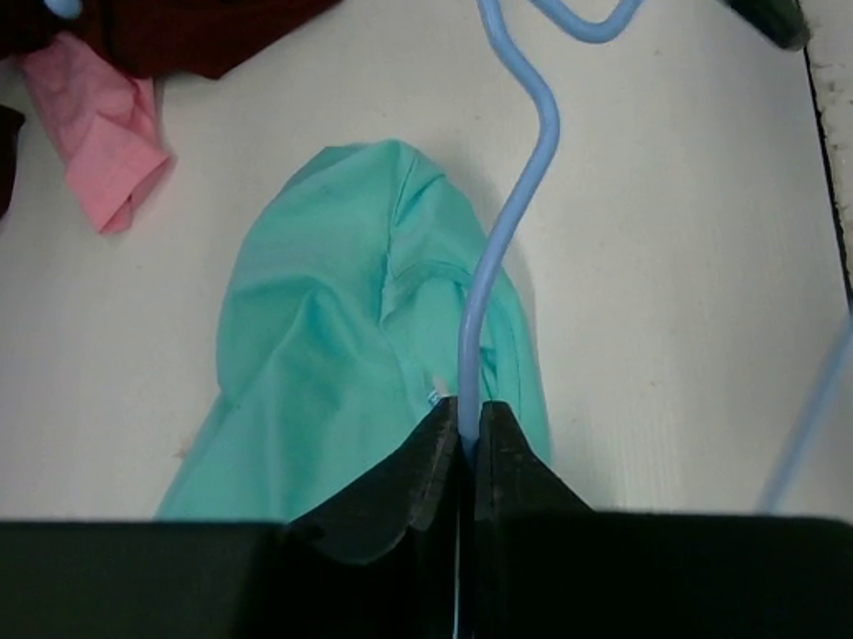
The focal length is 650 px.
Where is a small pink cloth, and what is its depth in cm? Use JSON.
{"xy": [96, 109], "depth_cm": 46.5}
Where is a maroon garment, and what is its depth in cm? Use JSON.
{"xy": [173, 2], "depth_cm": 45.4}
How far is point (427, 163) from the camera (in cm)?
38.4
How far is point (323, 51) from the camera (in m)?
0.477
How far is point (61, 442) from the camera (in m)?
0.457
